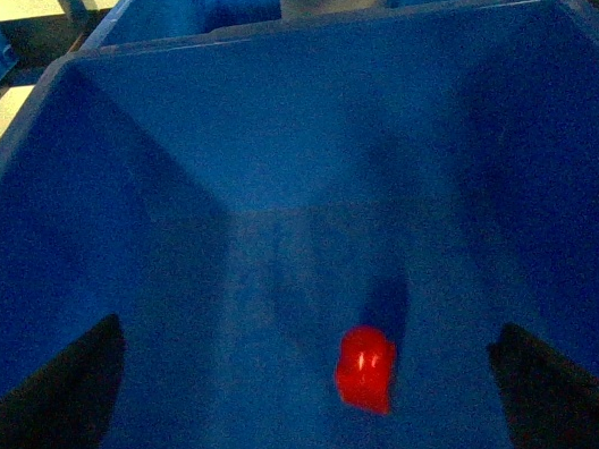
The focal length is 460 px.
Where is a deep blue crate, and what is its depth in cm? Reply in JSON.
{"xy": [182, 175], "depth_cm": 40.1}
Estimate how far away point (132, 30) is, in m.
0.44
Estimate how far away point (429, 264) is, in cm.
36.9
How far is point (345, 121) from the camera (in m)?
0.36
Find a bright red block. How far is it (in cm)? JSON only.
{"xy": [364, 369], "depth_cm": 27.0}
